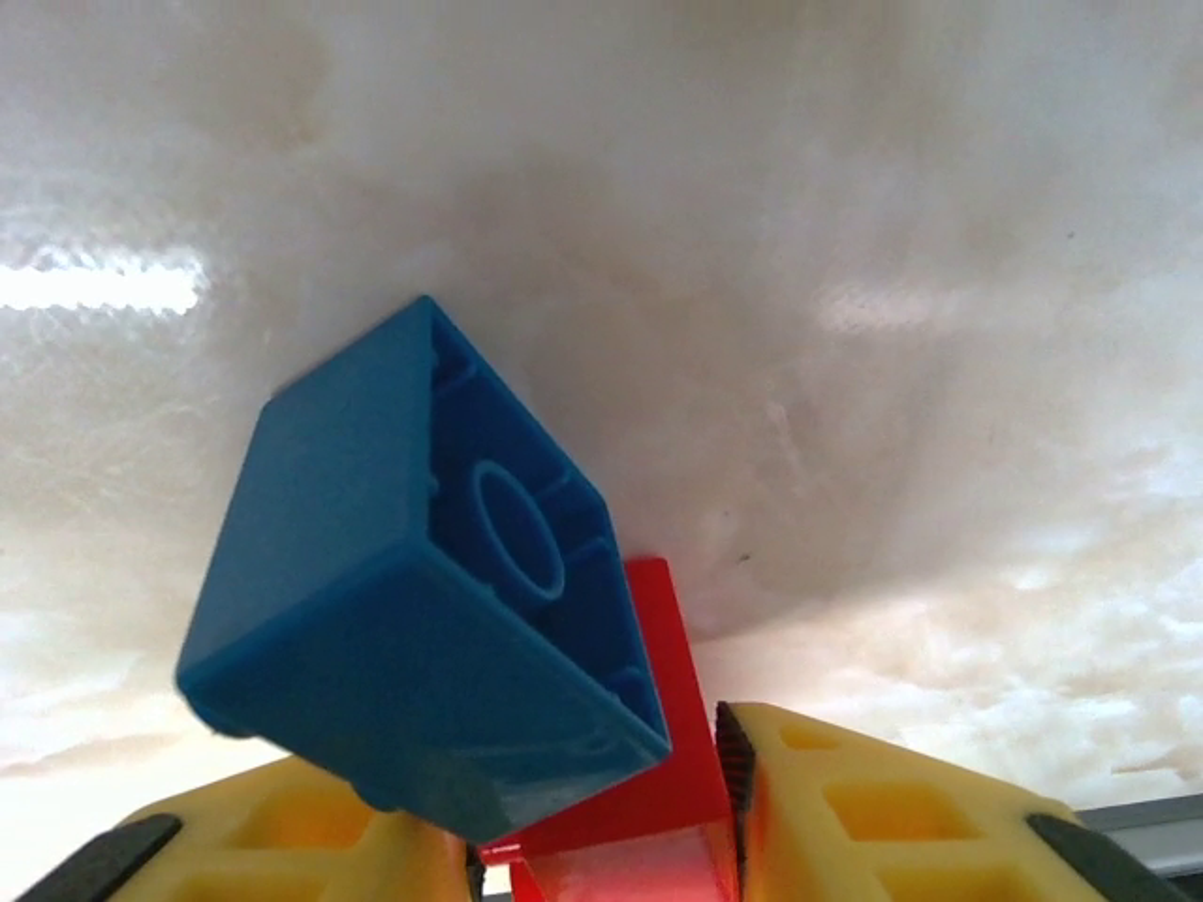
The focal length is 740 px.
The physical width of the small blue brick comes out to 1.6 in.
